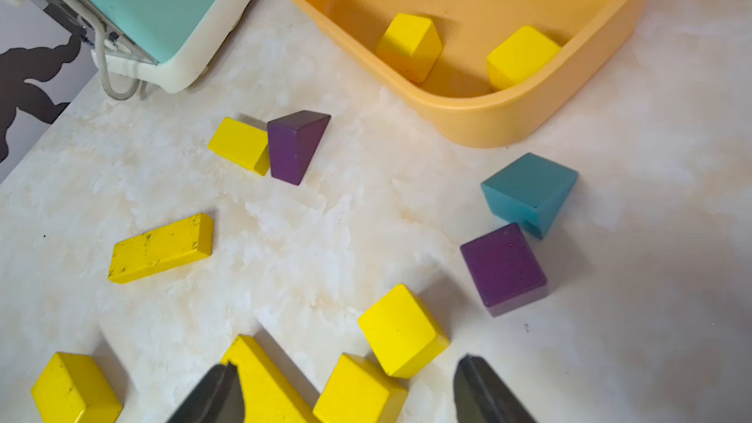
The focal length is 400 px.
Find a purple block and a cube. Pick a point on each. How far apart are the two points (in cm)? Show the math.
Purple block: pixel (509, 278), depth: about 18.2 cm
Cube: pixel (79, 404), depth: about 25.4 cm
Gap in the image plane: about 26.4 cm
Depth gap = 25.4 - 18.2 = 7.2 cm
Distance = sqrt(gap in the image plane^2 + depth gap^2) = sqrt(26.4^2 + 7.2^2) = 27.4 cm
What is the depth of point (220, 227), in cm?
30.8
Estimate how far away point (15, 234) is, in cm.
42.5
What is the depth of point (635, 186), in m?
0.204
